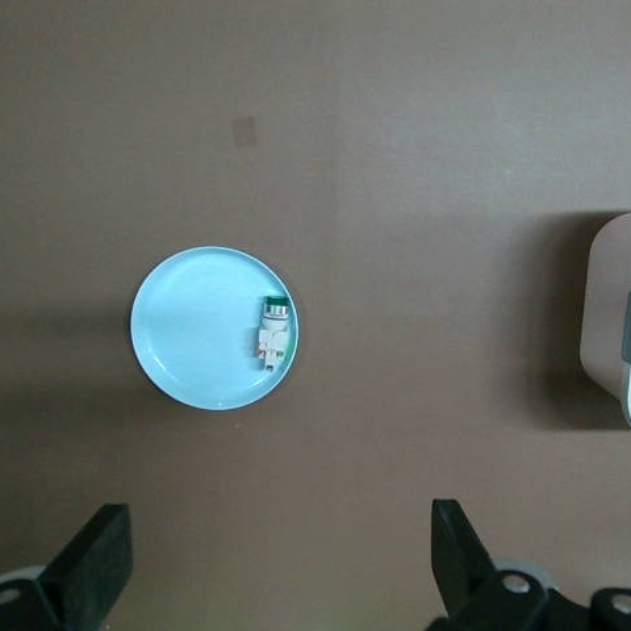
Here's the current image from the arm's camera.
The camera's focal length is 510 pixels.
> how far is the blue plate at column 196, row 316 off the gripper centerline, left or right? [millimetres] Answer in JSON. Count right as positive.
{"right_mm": -125}
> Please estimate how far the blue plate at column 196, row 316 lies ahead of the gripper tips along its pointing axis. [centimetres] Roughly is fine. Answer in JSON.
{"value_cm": 42}
